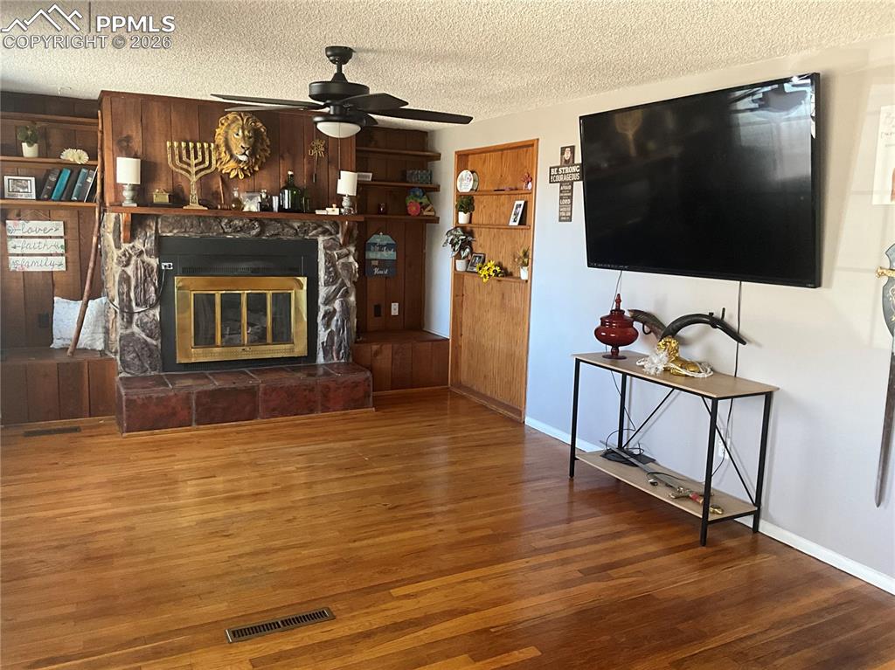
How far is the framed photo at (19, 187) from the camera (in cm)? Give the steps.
Edge pixels: (3, 187), (36, 187)
True size ≈ 24.3 cm
Size in pixels = 36 - 3 = 33 px
Focal length ≈ 750 px
Depth = focal length * true size / size in pixels = 750 * 24.3 / 33 = 552.3 cm
